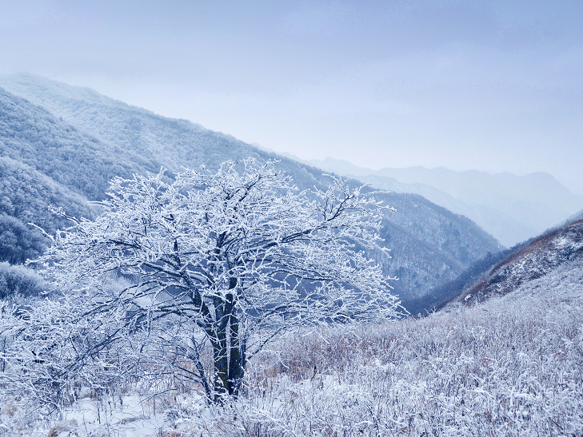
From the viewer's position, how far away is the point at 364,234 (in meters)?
5.17

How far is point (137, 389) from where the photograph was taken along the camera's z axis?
5.13m

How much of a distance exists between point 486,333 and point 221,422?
5.14m

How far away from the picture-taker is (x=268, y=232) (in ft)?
15.8

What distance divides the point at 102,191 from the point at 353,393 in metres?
60.6

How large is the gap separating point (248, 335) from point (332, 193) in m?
2.66

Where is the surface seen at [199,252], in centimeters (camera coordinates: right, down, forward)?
(-136, 51, 433)

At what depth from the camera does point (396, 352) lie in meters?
5.52

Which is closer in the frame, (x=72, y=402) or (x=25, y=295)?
(x=72, y=402)

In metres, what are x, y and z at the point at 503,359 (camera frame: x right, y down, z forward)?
(2.86, 1.91, 4.14)

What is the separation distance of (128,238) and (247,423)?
111 inches

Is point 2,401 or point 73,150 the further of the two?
point 73,150

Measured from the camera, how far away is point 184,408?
3955 millimetres

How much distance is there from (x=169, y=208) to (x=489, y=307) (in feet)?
43.0

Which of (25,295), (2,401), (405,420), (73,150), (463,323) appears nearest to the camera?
(405,420)

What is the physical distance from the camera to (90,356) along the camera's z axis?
416cm

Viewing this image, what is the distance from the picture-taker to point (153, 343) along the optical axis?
4.22 metres

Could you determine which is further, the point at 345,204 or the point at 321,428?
the point at 345,204

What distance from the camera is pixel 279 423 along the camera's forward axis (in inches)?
108

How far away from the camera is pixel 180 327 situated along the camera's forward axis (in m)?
4.63

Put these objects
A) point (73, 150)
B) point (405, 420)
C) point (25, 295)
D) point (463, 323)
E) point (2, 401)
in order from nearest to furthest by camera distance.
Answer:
1. point (405, 420)
2. point (2, 401)
3. point (463, 323)
4. point (25, 295)
5. point (73, 150)

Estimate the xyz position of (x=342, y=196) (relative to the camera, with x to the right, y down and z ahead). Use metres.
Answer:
(0.94, -0.40, 5.54)

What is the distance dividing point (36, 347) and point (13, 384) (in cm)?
99
